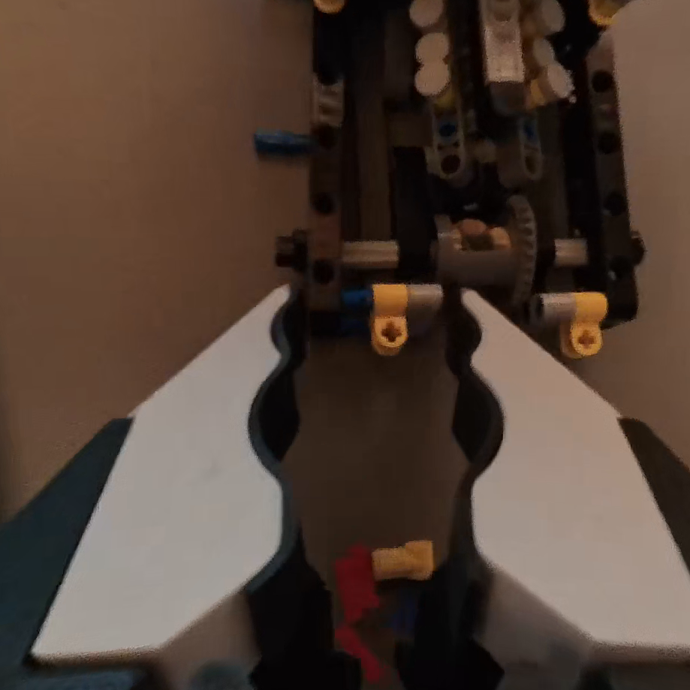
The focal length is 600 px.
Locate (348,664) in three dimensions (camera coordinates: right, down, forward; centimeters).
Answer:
(0.2, 7.9, 14.9)

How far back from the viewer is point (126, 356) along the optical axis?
15.6 centimetres

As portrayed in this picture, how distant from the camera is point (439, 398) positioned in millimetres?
161

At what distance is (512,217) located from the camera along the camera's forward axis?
14.5 centimetres

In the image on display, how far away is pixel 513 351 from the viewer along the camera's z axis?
0.353 ft

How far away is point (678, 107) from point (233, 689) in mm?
196

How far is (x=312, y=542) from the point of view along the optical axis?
0.154 m

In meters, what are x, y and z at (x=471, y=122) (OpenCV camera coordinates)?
(0.030, -0.052, 0.141)

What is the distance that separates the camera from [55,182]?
6.31 inches

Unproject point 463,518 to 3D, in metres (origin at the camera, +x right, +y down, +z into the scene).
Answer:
(0.016, 0.022, 0.076)

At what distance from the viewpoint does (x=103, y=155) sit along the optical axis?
162 millimetres

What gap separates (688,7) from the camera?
18.4 cm

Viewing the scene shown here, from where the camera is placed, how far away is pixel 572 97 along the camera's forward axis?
15.4 cm
